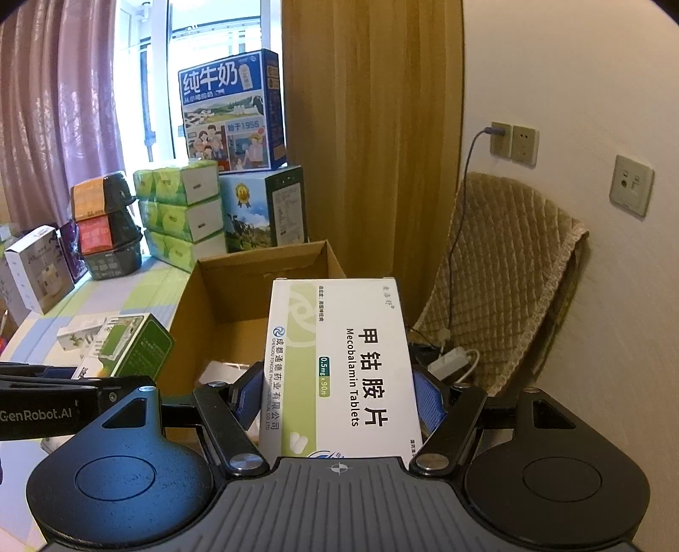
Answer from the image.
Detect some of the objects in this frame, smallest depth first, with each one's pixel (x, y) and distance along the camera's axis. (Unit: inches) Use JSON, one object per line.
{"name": "green and white box", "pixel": [338, 383], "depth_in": 5.1}
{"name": "green and white box", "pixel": [138, 344], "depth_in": 6.6}
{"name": "white box", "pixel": [80, 332], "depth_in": 18.0}
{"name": "open cardboard box", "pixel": [221, 314], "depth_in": 20.6}
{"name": "wall socket", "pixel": [525, 140], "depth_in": 22.4}
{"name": "green tissue pack", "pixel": [191, 183], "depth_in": 22.6}
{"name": "blue milk carton box", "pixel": [232, 114], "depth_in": 23.1}
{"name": "quilted beige chair cover", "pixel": [516, 255], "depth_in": 23.9}
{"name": "black plastic food container", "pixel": [117, 195], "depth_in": 24.1}
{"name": "green and white box", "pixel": [193, 223], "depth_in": 24.2}
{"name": "blue milk carton box", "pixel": [261, 209], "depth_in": 25.4}
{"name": "black plastic food container", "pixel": [123, 229], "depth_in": 25.6}
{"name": "wall socket", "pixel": [500, 146], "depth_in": 25.8}
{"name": "green and white box", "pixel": [182, 254], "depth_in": 26.4}
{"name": "black plastic food container", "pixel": [126, 259], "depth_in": 26.8}
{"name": "white power strip", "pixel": [456, 359], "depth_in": 29.2}

